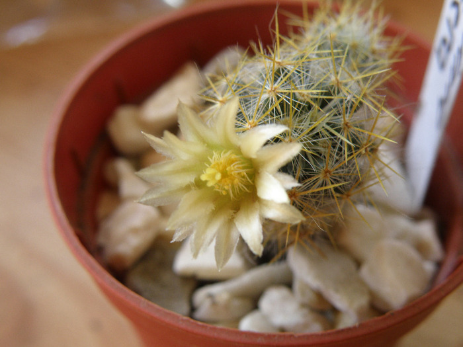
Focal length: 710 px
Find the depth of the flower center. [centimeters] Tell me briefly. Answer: About 7.4cm.
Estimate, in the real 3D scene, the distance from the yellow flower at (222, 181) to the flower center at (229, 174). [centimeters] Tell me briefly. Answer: Close to 0.1cm.
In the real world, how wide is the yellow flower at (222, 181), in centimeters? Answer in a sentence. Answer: That'd be about 1.8cm.
